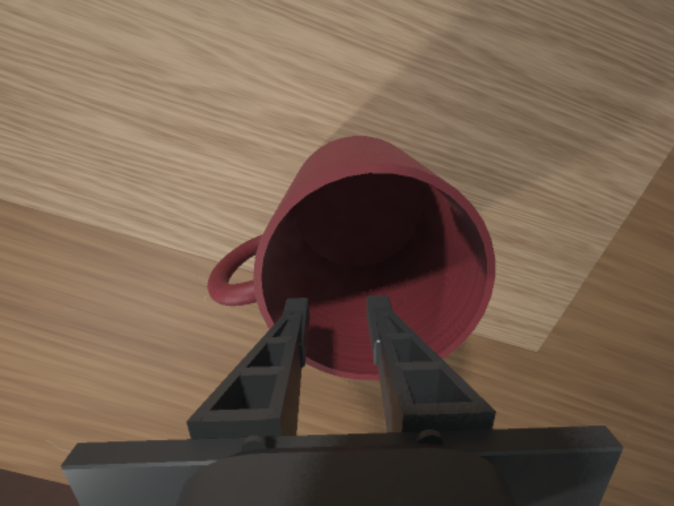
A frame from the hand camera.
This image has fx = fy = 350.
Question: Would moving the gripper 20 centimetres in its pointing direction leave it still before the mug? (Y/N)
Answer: N

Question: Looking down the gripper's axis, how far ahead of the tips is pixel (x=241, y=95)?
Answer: About 11.3 centimetres, forward only.

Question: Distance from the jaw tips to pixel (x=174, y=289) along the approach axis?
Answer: 11.3 centimetres along the approach axis.

